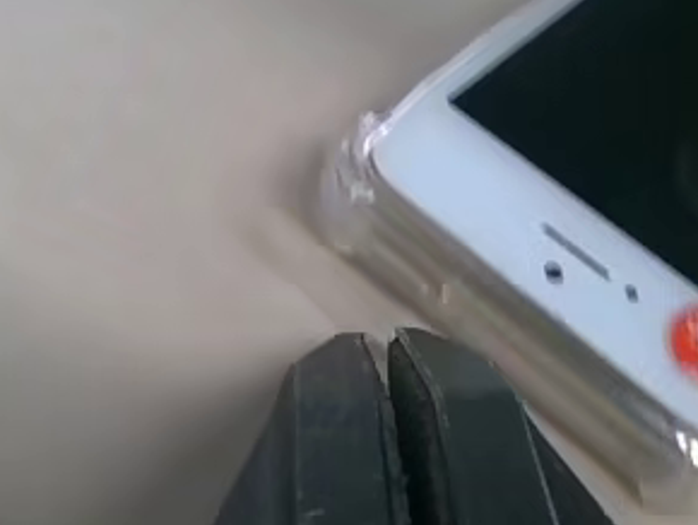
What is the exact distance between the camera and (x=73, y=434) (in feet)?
0.326

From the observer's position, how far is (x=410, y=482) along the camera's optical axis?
79 millimetres

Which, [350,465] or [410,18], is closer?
[350,465]

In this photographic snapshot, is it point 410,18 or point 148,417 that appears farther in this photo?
point 410,18

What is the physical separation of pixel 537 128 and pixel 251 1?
4.7cm

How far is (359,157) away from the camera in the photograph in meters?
0.112

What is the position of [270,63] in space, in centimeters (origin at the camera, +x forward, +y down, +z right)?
(13.6, -2.8, -1.1)

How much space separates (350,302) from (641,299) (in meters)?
0.033

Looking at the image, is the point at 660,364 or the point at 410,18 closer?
the point at 660,364

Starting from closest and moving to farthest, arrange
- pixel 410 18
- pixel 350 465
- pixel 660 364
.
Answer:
pixel 350 465 → pixel 660 364 → pixel 410 18

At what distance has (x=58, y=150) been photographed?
12.1 centimetres

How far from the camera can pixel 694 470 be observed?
0.327 ft

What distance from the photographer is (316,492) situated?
0.069m

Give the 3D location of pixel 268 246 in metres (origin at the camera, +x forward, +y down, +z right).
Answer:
(0.117, -0.002, -0.010)

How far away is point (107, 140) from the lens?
123 millimetres

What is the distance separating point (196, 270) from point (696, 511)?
65 millimetres

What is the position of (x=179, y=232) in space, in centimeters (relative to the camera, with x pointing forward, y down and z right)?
(11.6, -0.4, -2.1)

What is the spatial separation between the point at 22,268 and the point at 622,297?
0.069 metres

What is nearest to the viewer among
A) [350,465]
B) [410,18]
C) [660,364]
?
[350,465]

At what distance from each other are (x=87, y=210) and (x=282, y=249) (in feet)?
0.080

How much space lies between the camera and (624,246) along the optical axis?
0.369ft

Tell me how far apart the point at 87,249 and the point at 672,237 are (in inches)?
2.74

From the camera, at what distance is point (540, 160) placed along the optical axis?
0.385ft
